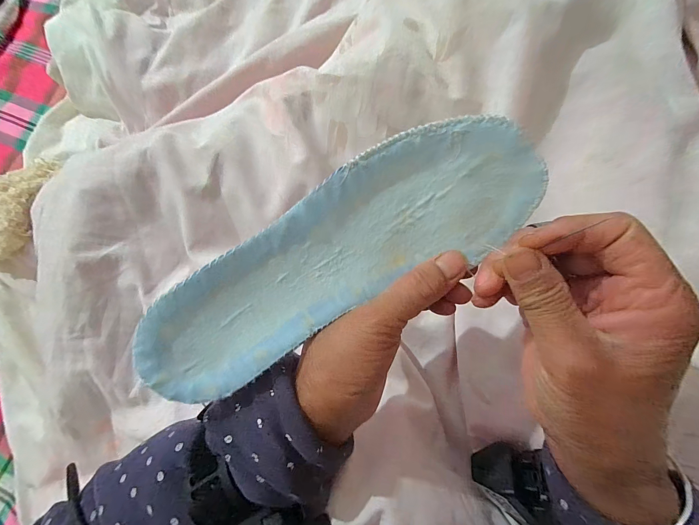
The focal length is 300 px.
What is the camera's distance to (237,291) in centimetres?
16.1

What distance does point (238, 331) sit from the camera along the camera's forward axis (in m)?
0.162

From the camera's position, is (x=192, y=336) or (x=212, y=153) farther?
(x=212, y=153)

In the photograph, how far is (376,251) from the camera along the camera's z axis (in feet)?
0.556

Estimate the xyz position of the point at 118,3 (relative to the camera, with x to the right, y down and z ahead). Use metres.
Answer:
(-0.353, -0.396, 0.461)

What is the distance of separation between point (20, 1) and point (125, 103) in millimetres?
395

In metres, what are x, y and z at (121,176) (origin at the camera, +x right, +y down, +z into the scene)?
(-0.225, -0.085, 0.297)

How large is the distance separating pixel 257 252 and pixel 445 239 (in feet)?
0.342

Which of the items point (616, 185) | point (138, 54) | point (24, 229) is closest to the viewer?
point (616, 185)

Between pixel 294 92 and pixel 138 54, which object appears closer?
pixel 294 92

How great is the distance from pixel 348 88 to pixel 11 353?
54.1cm

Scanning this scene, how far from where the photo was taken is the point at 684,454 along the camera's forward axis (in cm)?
19.6

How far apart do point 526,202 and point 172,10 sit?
0.606m

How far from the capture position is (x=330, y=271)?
0.167 m

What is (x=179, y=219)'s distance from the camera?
305 millimetres

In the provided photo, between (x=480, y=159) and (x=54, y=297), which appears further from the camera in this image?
(x=54, y=297)

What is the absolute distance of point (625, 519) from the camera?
5.60 inches

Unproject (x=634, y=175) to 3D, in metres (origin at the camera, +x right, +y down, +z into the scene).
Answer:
(0.221, -0.067, 0.234)

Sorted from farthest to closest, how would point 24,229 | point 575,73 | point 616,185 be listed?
point 24,229
point 575,73
point 616,185

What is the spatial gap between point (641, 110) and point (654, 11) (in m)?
0.133

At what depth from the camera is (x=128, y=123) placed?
44.5 centimetres

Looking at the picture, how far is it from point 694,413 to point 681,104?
25.1 centimetres

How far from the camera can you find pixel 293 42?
0.408 metres
